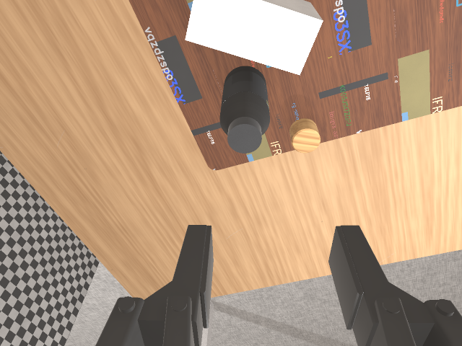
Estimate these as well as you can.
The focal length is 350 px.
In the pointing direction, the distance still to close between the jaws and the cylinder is 10 inches.
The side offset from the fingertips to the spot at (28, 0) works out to 9 inches left.
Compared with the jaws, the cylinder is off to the right.
